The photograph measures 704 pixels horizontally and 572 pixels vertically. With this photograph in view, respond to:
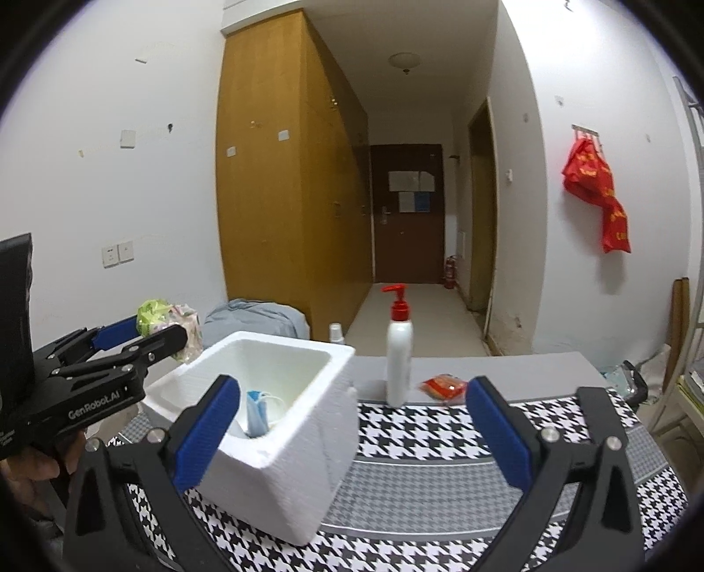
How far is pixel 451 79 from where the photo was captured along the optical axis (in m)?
2.021

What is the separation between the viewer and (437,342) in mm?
2210

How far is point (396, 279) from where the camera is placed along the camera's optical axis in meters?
4.012

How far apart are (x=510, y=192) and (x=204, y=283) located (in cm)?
204.1

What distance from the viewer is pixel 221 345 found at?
0.309 meters

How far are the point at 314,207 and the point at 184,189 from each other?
0.794 meters

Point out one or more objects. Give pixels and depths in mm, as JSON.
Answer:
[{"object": "small red packet", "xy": [442, 387], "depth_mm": 427}, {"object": "tissue pack", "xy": [152, 315], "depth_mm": 178}, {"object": "houndstooth cloth", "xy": [440, 440], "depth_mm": 339}, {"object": "foam box", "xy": [281, 445], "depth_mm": 159}]

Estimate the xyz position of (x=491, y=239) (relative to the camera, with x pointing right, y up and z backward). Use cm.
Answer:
(140.9, 61.3, -243.0)

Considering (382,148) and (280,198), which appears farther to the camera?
(382,148)

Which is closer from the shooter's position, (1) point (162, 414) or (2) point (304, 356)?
(1) point (162, 414)

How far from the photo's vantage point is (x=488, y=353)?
192.8cm

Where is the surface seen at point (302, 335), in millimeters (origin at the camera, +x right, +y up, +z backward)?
(-282, -202, -1499)

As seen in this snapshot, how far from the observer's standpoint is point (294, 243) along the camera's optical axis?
1459mm

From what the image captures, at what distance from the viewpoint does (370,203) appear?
3.696m

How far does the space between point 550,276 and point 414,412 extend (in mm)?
1185

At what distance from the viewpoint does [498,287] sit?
186.4 cm

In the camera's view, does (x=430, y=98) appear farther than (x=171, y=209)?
Yes

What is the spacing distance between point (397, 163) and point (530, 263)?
111.28 inches
